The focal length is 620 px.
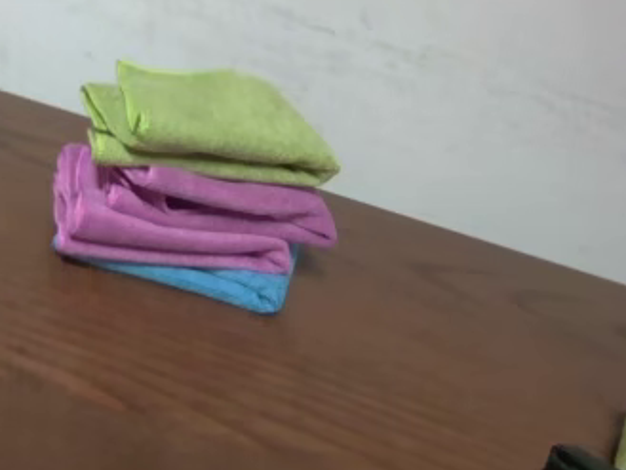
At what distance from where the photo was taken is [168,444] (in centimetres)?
29.2

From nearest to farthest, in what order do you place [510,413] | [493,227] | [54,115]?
[510,413] < [54,115] < [493,227]

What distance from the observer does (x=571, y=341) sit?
1.749ft

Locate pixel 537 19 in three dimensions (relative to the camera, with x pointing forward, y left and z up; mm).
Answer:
(593, -203, 196)

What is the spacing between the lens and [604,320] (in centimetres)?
58.9

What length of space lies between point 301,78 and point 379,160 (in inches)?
4.56

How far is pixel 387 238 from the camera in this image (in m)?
0.584

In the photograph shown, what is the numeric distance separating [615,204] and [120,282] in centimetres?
52.5

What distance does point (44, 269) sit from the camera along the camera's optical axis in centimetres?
37.2

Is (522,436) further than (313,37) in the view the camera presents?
No

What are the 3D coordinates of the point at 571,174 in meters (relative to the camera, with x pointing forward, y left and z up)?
(0.659, -0.260, 0.061)

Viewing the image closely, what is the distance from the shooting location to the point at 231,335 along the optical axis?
0.382 meters

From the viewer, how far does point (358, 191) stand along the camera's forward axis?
25.99 inches

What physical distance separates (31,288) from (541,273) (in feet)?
1.585

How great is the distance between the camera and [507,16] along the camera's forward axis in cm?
59.1

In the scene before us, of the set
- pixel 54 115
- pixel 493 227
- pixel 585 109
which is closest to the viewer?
pixel 54 115

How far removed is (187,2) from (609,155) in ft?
1.449

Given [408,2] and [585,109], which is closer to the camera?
[408,2]

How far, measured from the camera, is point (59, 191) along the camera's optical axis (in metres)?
0.384

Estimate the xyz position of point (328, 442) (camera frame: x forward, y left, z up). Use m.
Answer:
(0.333, -0.007, -0.112)

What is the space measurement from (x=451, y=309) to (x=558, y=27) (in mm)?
288

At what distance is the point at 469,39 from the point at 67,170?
15.55 inches

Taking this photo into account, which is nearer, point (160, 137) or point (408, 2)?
point (160, 137)
